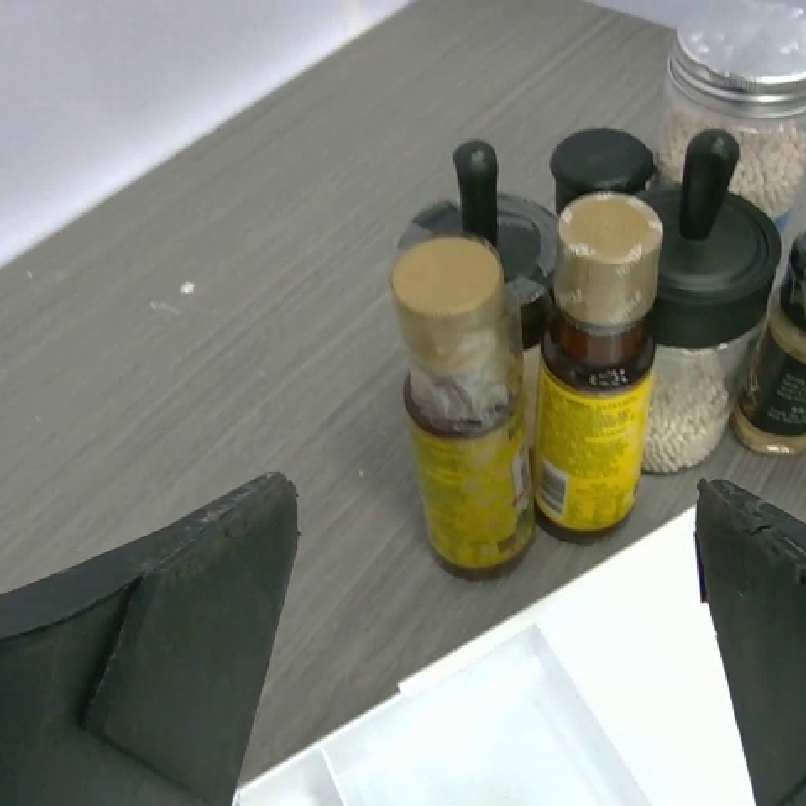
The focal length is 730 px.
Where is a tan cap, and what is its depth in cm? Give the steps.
Pixel: (610, 225)
Edges: (602, 324), (614, 193)
Apparent size = √((614 - 602)² + (324 - 193)²) = 132 px
Actual size ≈ 3.6 cm
Distance = focal length × actual size / apparent size = 730 × 3.6 / 132 = 19.9 cm
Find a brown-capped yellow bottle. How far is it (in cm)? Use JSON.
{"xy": [457, 318], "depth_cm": 18.0}
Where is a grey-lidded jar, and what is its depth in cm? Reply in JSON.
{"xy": [753, 62], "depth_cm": 24.4}
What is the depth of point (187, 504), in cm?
32.1
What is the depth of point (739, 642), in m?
0.12
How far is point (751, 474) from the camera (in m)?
0.32
